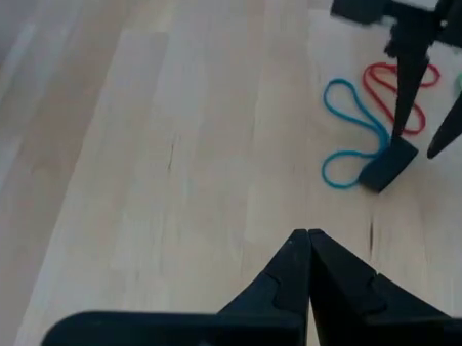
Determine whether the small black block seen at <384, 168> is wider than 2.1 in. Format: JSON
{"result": false}
